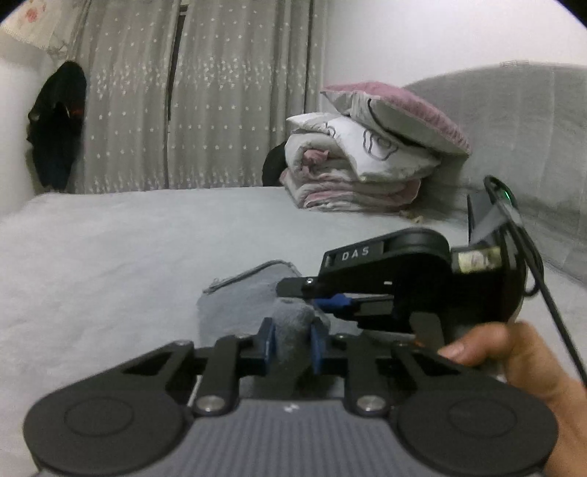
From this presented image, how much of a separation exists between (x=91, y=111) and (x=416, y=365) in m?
2.73

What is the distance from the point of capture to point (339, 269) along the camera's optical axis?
201 millimetres

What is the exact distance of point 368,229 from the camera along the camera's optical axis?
68.6 centimetres

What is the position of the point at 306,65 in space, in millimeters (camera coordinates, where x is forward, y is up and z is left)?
(2086, 1760, -143)

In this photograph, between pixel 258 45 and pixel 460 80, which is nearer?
pixel 460 80

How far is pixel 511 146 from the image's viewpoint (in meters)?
0.56

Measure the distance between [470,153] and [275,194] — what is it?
2.668 ft

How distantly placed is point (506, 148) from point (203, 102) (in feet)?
7.26

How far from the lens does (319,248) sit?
20.82 inches

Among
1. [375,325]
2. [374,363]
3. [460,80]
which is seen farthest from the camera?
[460,80]

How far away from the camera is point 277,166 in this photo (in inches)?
70.99

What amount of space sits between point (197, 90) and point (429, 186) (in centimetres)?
202.4

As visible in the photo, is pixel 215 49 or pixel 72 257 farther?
pixel 215 49

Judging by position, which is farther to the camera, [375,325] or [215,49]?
[215,49]

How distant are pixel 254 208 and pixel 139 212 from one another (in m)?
0.39

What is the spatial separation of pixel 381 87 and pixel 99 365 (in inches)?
36.91

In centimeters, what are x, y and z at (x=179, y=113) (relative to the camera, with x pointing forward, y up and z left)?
(197.4, 121.4, 94.8)

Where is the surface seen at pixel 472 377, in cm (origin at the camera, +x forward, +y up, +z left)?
(6.1, -3.5, -5.3)

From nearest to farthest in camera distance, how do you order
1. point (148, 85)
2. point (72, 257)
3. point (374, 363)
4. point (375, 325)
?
point (374, 363) < point (375, 325) < point (72, 257) < point (148, 85)

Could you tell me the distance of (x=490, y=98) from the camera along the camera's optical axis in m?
0.63

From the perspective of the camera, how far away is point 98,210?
2.754 feet

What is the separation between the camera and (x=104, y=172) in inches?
76.63

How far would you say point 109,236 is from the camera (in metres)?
0.55
